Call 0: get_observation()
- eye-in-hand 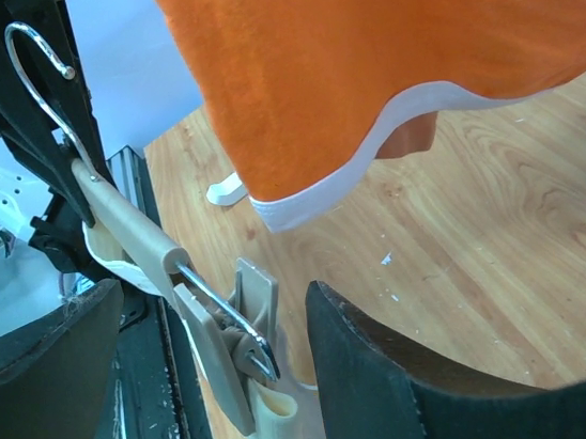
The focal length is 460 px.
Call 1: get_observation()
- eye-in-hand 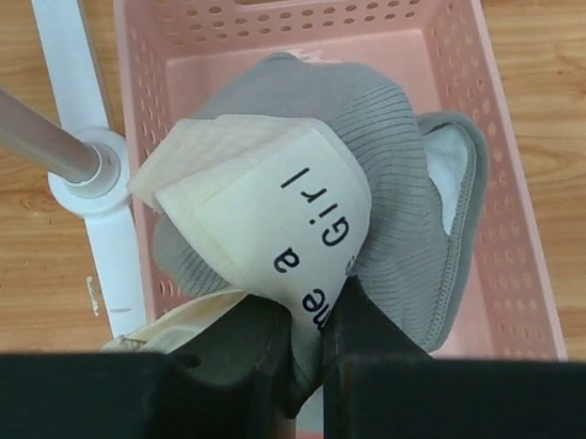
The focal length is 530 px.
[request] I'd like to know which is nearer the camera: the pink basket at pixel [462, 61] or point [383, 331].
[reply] point [383, 331]
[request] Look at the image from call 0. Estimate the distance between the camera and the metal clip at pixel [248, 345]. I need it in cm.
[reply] Its depth is about 12.3cm.
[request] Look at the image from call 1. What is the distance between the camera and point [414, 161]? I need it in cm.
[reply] It's about 12.8cm away.
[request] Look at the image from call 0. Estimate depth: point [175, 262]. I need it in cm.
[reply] The camera is 14.7cm from point [175, 262].
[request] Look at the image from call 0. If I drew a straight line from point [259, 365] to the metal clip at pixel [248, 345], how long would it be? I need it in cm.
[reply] I'd say 0.8cm.
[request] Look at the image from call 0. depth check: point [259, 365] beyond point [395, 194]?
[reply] No.
